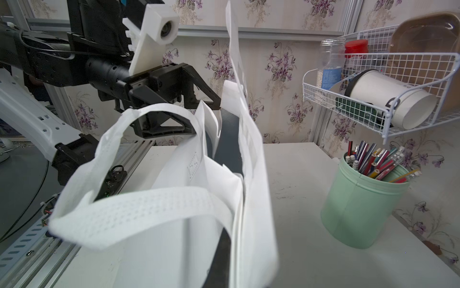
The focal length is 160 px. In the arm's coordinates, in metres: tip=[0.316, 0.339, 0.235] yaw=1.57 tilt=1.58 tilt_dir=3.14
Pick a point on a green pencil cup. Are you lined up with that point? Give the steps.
Green pencil cup: pixel (363, 199)
Spot straight below the gripper: (232, 235)
Gap right in the picture ~ 0.236 m
Gap up in the picture ~ 0.154 m
Picture right, in the arm's axes = (cos(yaw), sin(yaw)) = (cos(1.57), sin(1.57)) = (0.001, 1.000)
Picture up, in the arm's axes = (-sin(yaw), cos(yaw)) = (-1.000, 0.001)
Move = gap right * picture right + gap up * picture up = 0.236 * (0.001, 1.000) + 0.154 * (-1.000, 0.001) = (-0.154, 0.236) m
Goal = tip + move = (0.316, 0.339) + (-0.154, 0.236) = (0.162, 0.575) m
Distance to move = sqrt((-0.154)**2 + 0.236**2) = 0.282 m
Lined up (within 0.02 m)? 0.282 >= 0.02, so no
